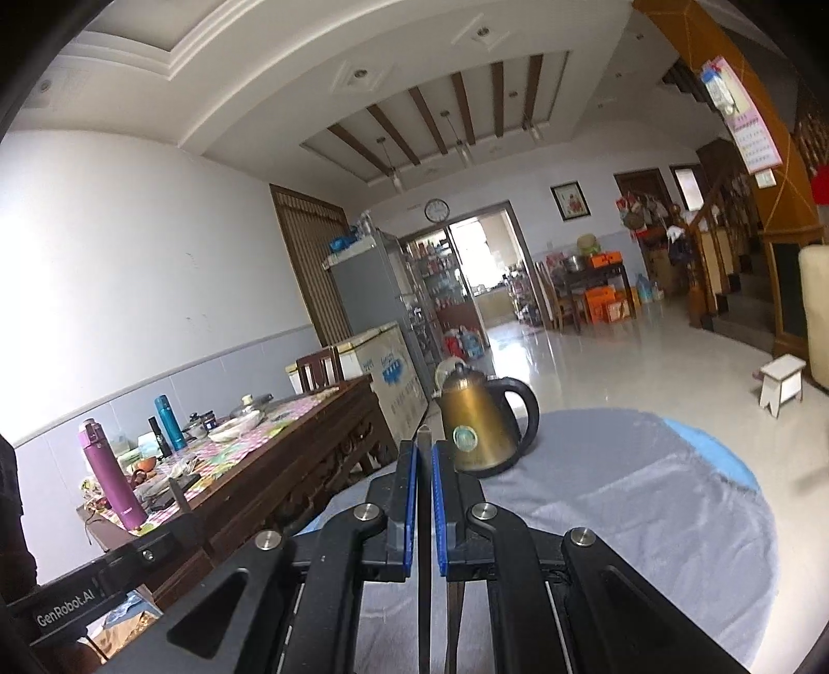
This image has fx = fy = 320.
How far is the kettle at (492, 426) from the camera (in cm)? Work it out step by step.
True span ≈ 20.0 cm
Endpoints: (441, 414), (535, 437)
Apparent span = √((535 − 441)² + (437 − 414)²) = 97 px
Distance = focal length × true span / apparent span = 320 × 20.0 / 97 = 66.0 cm
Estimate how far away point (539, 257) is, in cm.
425.9
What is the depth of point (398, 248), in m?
3.54
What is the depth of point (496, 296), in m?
4.96
